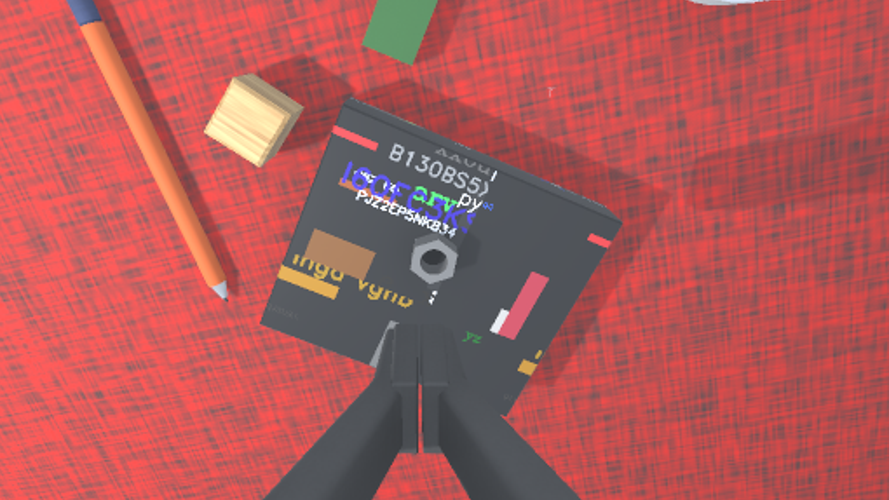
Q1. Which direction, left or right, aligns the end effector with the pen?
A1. Left

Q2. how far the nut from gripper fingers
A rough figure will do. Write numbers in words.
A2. Six centimetres

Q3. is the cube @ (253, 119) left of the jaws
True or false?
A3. True

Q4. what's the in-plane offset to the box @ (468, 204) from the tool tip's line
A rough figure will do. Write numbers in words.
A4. Two centimetres to the right / two centimetres up

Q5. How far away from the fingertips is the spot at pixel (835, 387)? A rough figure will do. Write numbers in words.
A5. Twenty-three centimetres

